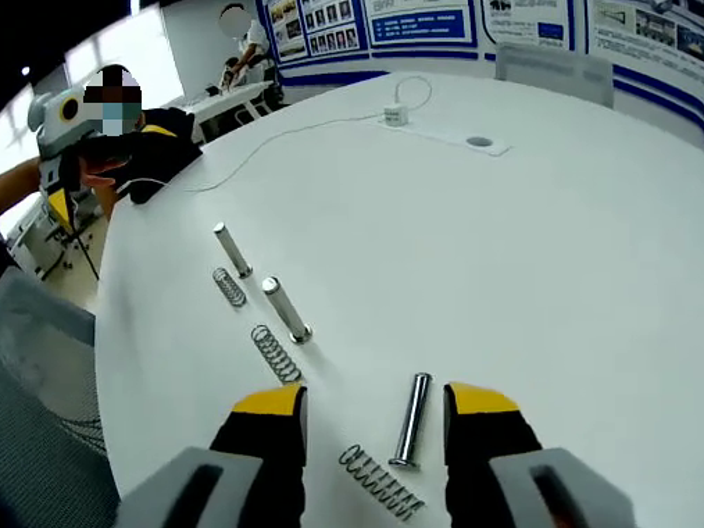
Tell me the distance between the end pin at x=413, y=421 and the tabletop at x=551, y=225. 22.3 centimeters.
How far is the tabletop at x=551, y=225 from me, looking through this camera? 23.4 centimeters.
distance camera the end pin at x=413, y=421 14.1 centimeters.
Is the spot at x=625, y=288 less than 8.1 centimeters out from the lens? No.
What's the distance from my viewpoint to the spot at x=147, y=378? 20.3 centimeters.
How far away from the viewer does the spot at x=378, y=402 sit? 16.3 centimeters.
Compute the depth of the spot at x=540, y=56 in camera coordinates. 61.6 centimeters.
